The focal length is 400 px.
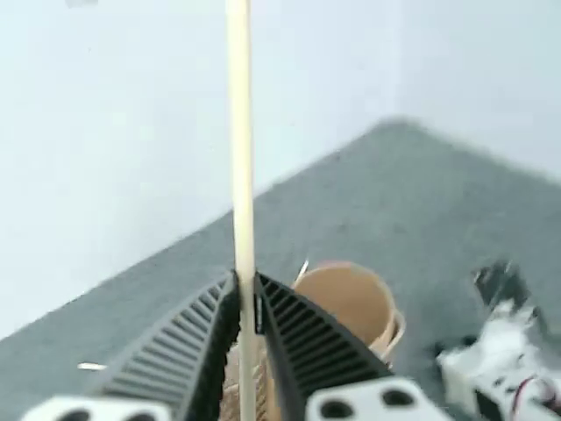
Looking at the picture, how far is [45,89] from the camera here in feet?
1.56

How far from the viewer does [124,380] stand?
0.266 feet

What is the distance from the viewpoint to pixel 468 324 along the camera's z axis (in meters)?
0.52

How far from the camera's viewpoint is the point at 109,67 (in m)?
0.52

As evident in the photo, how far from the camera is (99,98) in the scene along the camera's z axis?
20.54 inches

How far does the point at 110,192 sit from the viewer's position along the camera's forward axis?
1.894 feet

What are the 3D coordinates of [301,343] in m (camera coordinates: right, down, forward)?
(0.006, 0.031, 0.092)

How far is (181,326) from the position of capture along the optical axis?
97 mm

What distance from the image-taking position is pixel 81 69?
1.620 feet

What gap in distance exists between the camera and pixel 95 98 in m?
0.52
